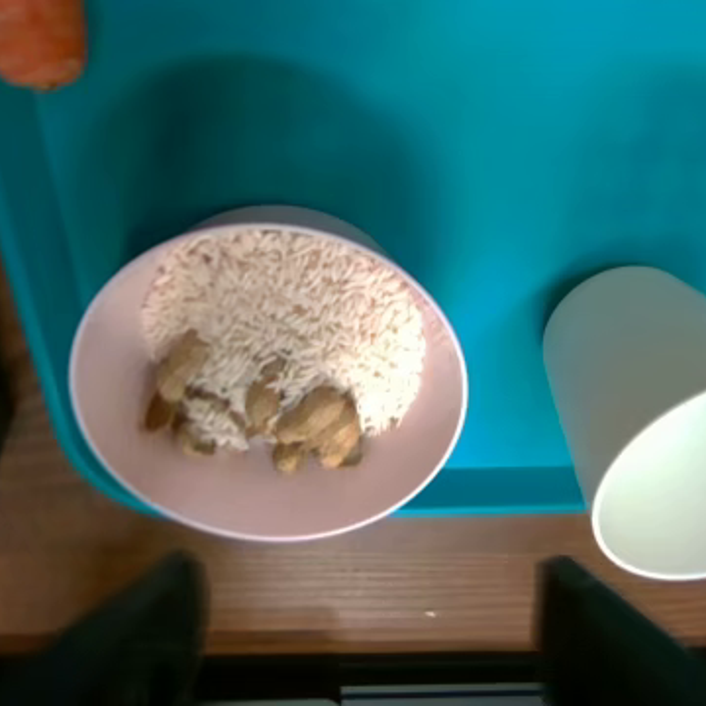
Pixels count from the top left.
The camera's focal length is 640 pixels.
gripper pushed 250 mm where it points... still short of the bowl near (x=224, y=493)?
1: Yes 2: No
2
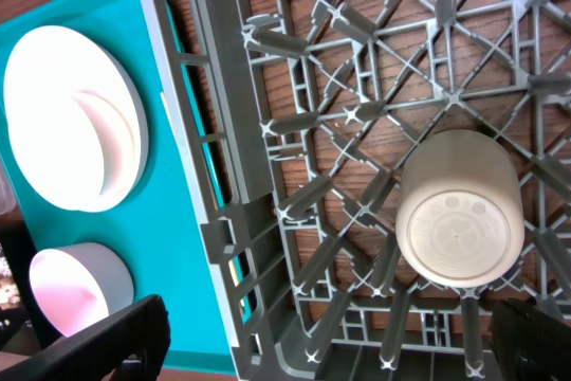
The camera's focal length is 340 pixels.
gripper pushed 600 mm where it points... still short of the teal tray near (x=148, y=231)?
1: No 2: Yes
1
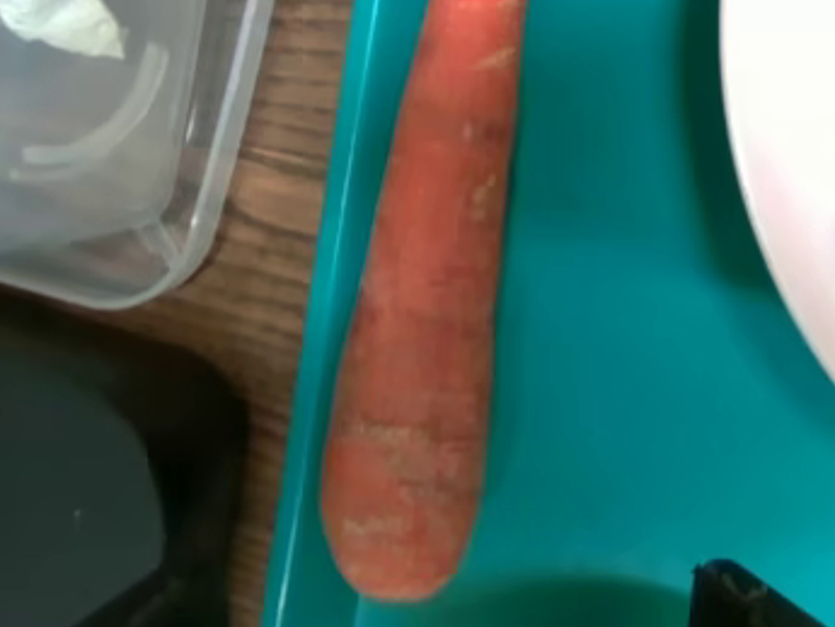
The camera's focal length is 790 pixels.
gripper pushed 20 mm where it points... still short of the carrot near (x=412, y=398)?
1: No 2: Yes
2
